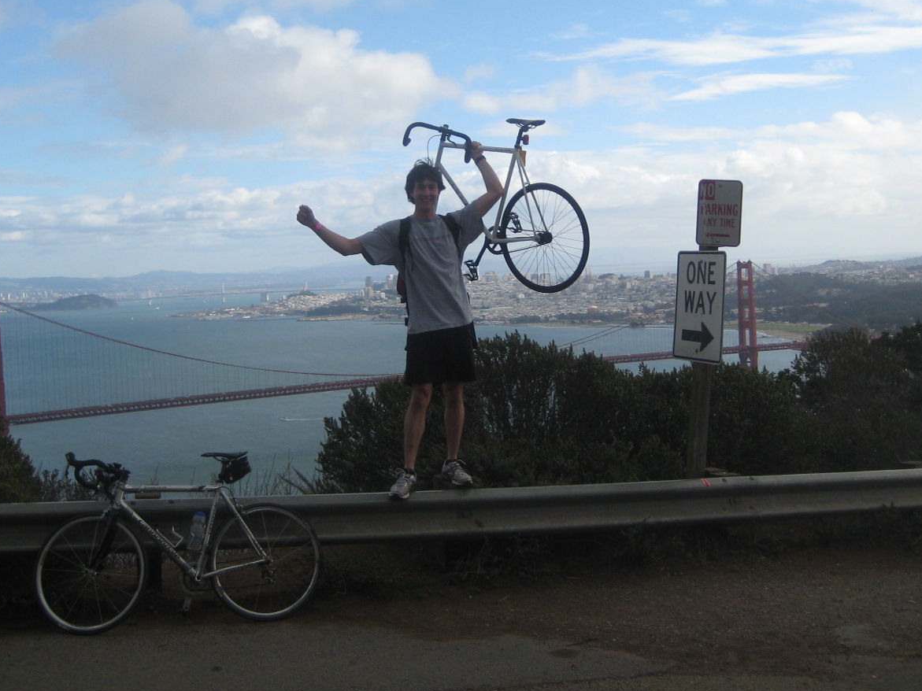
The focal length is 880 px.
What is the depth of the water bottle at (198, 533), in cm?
441.8
